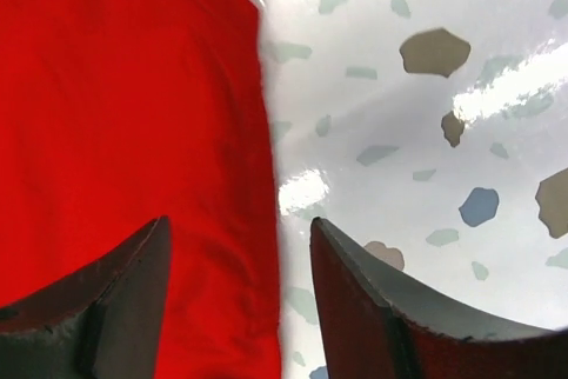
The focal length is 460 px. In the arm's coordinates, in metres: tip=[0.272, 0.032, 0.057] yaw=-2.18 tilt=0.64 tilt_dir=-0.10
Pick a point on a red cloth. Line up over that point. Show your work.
Red cloth: at (60, 95)
Where the gripper would land: (276, 187)
Offset right in the picture ~ -0.098 m
Offset up in the picture ~ 0.032 m
Picture right, in the arm's axes = (cos(yaw), sin(yaw)) = (cos(-2.18), sin(-2.18)) = (-0.572, -0.820)
Picture up, in the arm's axes = (-sin(yaw), cos(yaw)) = (0.820, -0.572)
Move = offset right * picture right + offset up * picture up = -0.098 * (-0.572, -0.820) + 0.032 * (0.820, -0.572) = (0.082, 0.062) m
Goal = tip + move = (0.272, 0.032) + (0.082, 0.062) = (0.354, 0.094) m
Length of the move = sqrt(0.082**2 + 0.062**2) = 0.103 m
Already lined up (within 0.02 m)? 0.103 >= 0.02, so no
